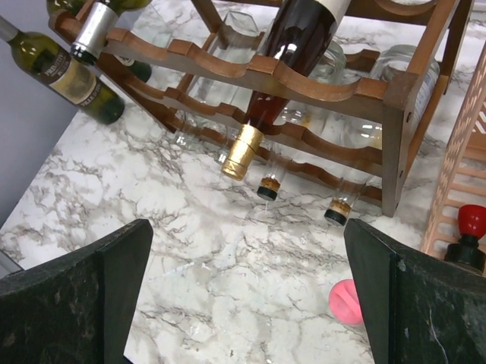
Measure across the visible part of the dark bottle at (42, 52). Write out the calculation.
Real span ≈ 6.9 cm
Endpoints: (27, 73), (52, 40)
Span in pixels = √((52 - 27)² + (73 - 40)²) = 41 px
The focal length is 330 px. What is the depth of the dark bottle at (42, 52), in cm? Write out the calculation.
Distance from the camera = focal length · real span / span in pixels = 330 · 6.9 / 41 = 55.5 cm
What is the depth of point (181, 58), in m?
0.317
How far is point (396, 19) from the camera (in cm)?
40.9
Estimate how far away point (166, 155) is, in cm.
61.6
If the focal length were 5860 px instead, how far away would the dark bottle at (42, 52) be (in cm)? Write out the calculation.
Distance from the camera = focal length · real span / span in pixels = 5860 · 6.9 / 41 = 986.2 cm
